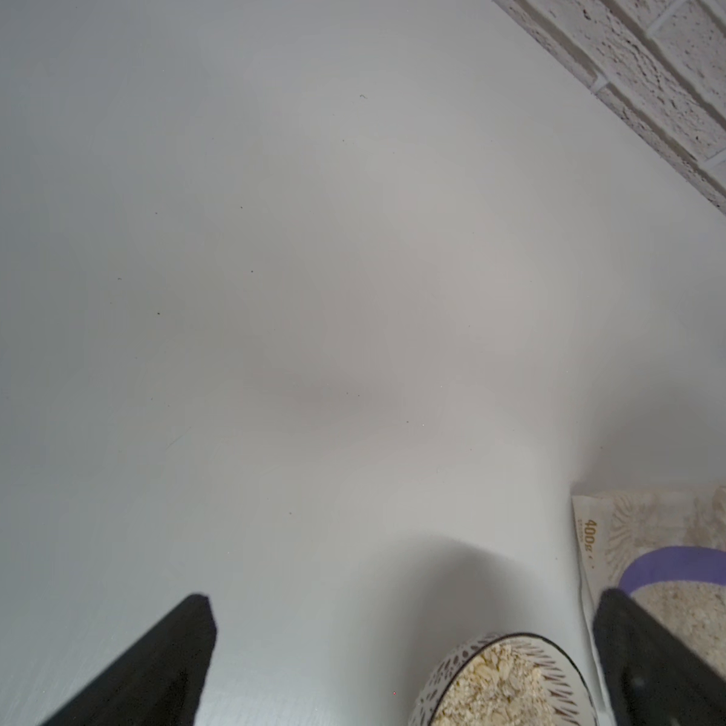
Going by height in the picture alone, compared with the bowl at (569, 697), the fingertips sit higher.
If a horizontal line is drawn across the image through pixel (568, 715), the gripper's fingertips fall above it.
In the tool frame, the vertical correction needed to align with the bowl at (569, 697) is 16.7 cm down.
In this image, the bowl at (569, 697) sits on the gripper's right.
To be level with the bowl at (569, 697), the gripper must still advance 6.3 cm.
